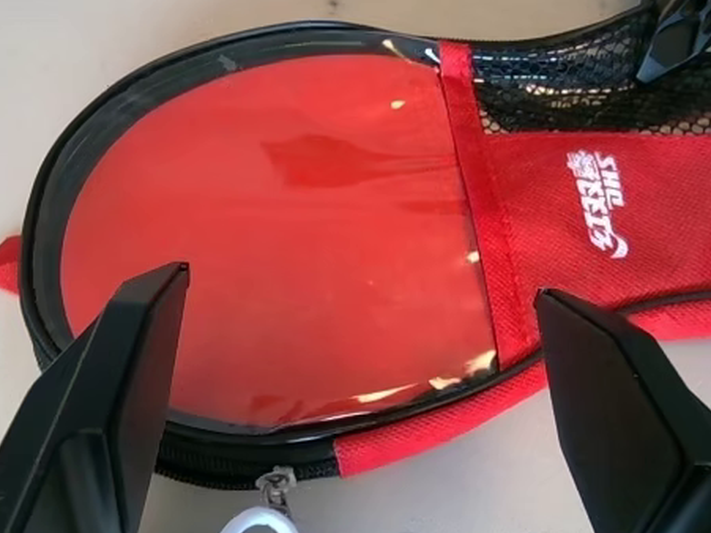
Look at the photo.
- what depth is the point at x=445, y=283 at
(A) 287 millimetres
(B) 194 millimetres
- (B)
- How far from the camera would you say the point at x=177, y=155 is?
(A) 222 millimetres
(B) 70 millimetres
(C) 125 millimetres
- (A)
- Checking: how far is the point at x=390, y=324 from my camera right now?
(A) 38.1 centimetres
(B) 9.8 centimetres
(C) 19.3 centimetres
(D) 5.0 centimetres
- (C)
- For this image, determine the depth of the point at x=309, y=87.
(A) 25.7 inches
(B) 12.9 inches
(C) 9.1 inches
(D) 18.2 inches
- (C)
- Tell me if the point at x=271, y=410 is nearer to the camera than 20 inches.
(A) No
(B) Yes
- (B)
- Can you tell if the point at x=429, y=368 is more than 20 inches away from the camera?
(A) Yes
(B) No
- (B)
